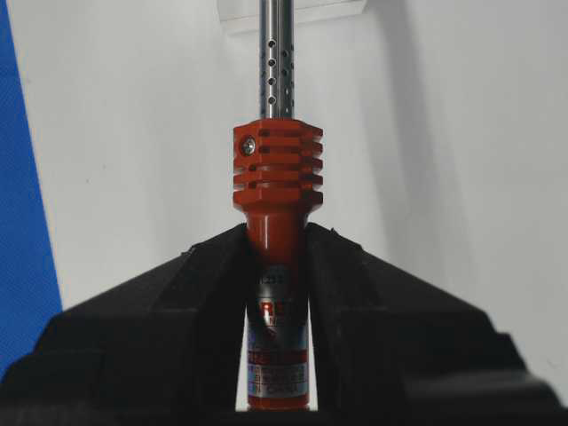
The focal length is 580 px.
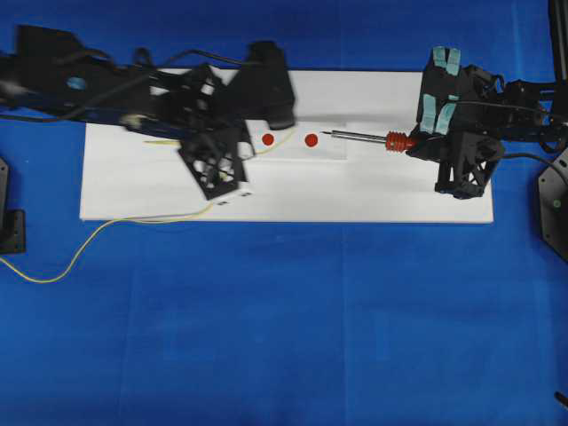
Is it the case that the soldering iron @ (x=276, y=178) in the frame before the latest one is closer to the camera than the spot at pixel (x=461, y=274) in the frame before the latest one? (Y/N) Y
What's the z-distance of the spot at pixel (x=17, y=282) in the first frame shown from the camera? 24.1 centimetres
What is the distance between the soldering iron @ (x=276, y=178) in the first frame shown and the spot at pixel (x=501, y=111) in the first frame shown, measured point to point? 12.3 centimetres
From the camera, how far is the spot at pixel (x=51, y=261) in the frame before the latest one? 23.8 centimetres
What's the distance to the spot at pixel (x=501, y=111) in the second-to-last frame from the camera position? 22.5 centimetres
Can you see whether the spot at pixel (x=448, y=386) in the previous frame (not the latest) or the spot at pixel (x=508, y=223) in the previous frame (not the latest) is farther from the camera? The spot at pixel (x=508, y=223) in the previous frame (not the latest)
